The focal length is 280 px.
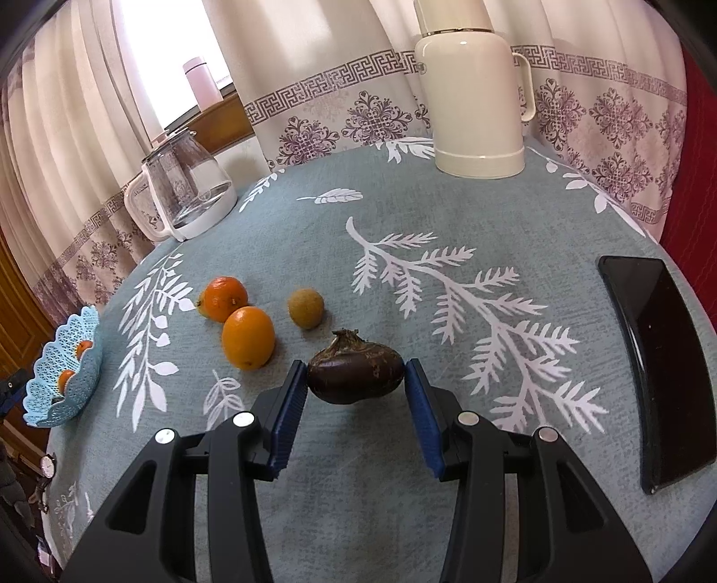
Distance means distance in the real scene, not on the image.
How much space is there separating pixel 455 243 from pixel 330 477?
185 mm

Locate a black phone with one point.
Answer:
(650,372)

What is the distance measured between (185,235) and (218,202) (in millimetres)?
88

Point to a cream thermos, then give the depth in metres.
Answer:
[475,90], 0.213 metres

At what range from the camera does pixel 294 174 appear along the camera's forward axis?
46.1 centimetres

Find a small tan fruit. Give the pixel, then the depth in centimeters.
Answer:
(306, 307), 18.1 centimeters

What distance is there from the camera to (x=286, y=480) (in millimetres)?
118

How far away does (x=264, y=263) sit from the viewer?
10.62 inches

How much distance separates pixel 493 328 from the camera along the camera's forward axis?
0.479ft

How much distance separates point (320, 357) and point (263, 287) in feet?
0.487

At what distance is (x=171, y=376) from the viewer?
0.197 m

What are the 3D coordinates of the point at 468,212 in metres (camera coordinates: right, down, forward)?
(0.103, -0.077, 0.232)

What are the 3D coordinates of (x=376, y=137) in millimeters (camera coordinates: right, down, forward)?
(41, -323, 498)

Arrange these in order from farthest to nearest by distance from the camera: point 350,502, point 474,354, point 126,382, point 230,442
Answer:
1. point 126,382
2. point 474,354
3. point 350,502
4. point 230,442

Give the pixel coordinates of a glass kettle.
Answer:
(184, 193)

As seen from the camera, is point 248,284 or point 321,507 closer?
point 321,507

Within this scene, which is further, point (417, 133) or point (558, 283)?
point (417, 133)

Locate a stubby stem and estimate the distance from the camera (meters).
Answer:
(347, 338), 0.117 meters

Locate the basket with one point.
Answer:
(67, 381)

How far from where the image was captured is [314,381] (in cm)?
11.1

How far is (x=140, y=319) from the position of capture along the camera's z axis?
0.289m

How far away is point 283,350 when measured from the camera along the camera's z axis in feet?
0.603

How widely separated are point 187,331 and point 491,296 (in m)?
0.265
